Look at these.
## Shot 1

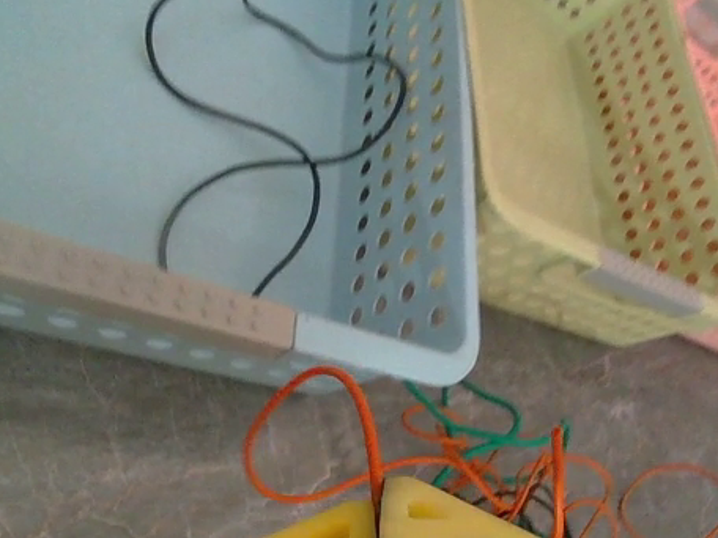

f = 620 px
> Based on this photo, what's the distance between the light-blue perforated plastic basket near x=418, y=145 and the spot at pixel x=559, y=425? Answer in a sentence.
A string stretched from the light-blue perforated plastic basket near x=418, y=145 to the spot at pixel x=559, y=425 would measure 17.6 centimetres.
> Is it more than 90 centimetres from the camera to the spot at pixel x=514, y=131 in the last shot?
no
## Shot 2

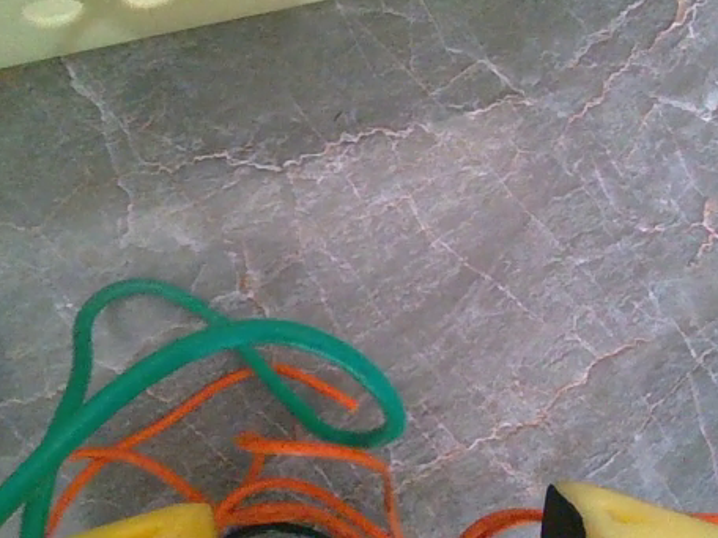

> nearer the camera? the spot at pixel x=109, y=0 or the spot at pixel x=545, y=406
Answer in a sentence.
Out of the spot at pixel x=109, y=0 and the spot at pixel x=545, y=406, closest to the camera is the spot at pixel x=109, y=0.
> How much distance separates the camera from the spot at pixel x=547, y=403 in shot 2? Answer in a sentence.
The camera is separated from the spot at pixel x=547, y=403 in shot 2 by 13.6 centimetres.
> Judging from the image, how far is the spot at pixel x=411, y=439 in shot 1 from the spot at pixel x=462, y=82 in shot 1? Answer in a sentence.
A straight line from the spot at pixel x=411, y=439 in shot 1 to the spot at pixel x=462, y=82 in shot 1 would be 15.2 centimetres long.
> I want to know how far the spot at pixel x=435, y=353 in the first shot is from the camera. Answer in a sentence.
Relative to the camera, the spot at pixel x=435, y=353 in the first shot sits at a depth of 18.3 centimetres.
